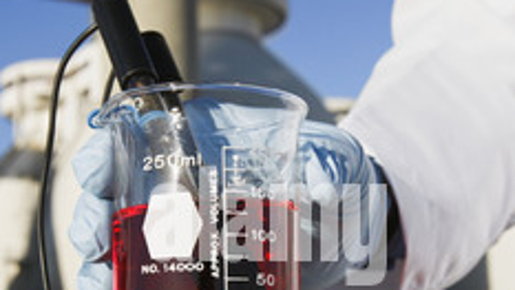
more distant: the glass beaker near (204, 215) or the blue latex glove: the blue latex glove
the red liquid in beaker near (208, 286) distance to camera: 46.0 cm
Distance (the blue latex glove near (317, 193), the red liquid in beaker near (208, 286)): 10.6 cm
